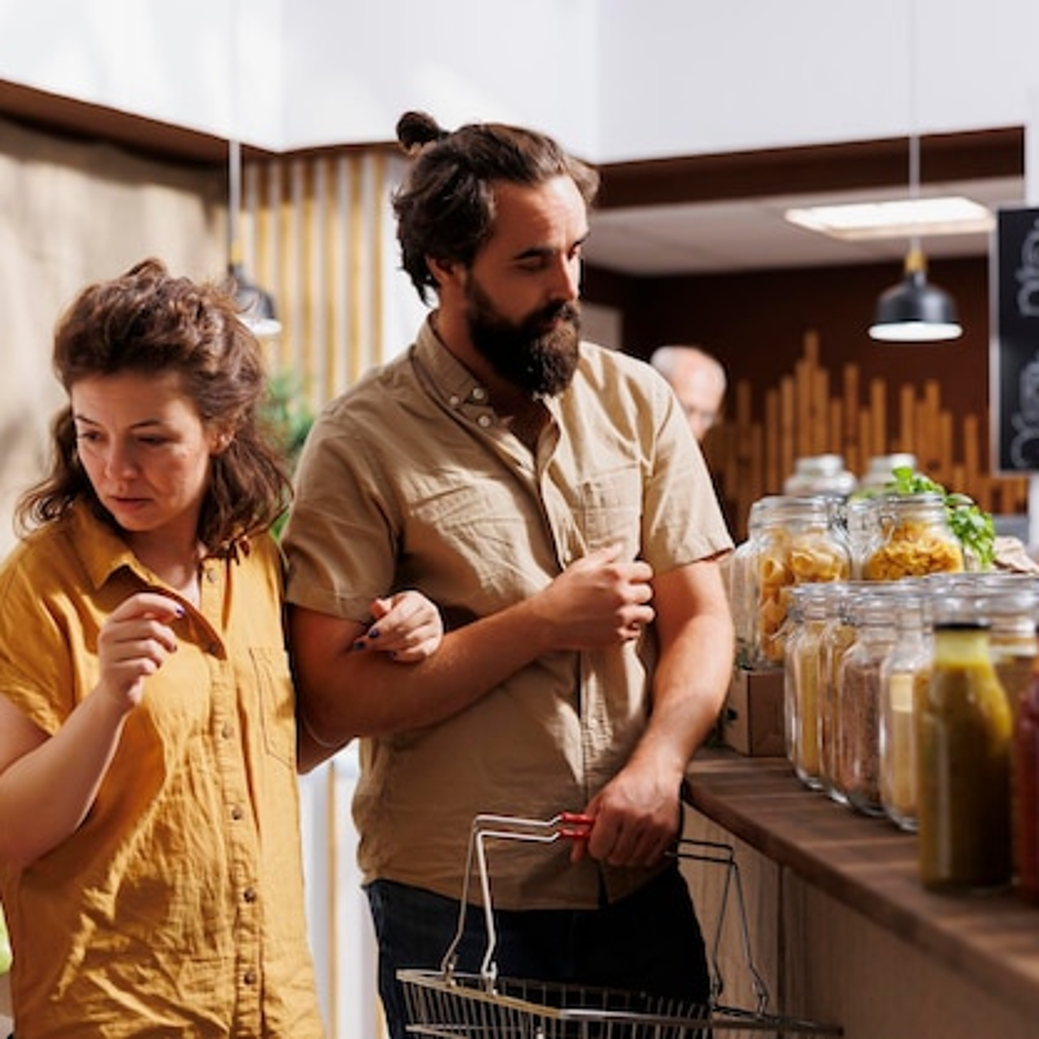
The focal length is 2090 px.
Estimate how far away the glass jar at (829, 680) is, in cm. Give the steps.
Edge pixels: (845, 585), (831, 800)
True span ~ 21.9 cm
Apparent span = sqrt((845 - 831)**2 + (800 - 585)**2) = 215 px
Depth = focal length * true span / apparent span = 2090 * 21.9 / 215 = 212.9 cm
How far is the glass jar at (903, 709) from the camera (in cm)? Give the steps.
Edge pixels: (911, 589), (891, 820)
True span ~ 20.8 cm
Apparent span = sqrt((911 - 891)**2 + (820 - 589)**2) = 232 px
Depth = focal length * true span / apparent span = 2090 * 20.8 / 232 = 187.4 cm
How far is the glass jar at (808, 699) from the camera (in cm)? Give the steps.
Edge pixels: (815, 584), (798, 779)
True span ~ 20.8 cm
Apparent span = sqrt((815 - 798)**2 + (779 - 584)**2) = 196 px
Depth = focal length * true span / apparent span = 2090 * 20.8 / 196 = 221.8 cm
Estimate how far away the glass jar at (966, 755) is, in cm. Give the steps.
Edge pixels: (965, 621), (965, 887)
True span ~ 20.1 cm
Apparent span = 887 - 621 = 266 px
Depth = focal length * true span / apparent span = 2090 * 20.1 / 266 = 157.9 cm
